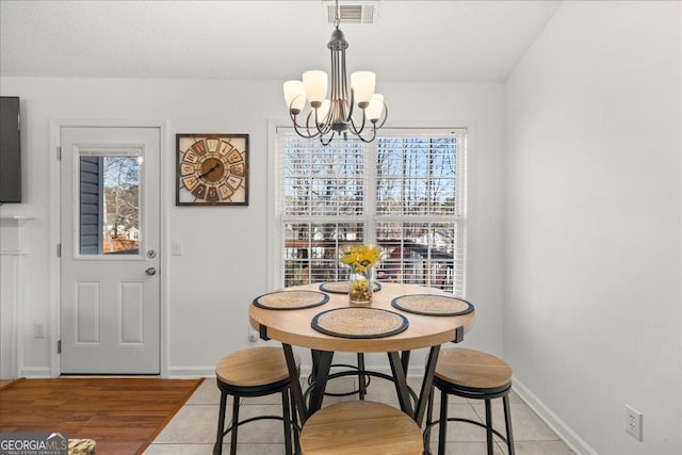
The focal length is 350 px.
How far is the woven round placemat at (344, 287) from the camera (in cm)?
224.6
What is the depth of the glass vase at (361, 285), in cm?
190.1
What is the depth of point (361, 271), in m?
1.896
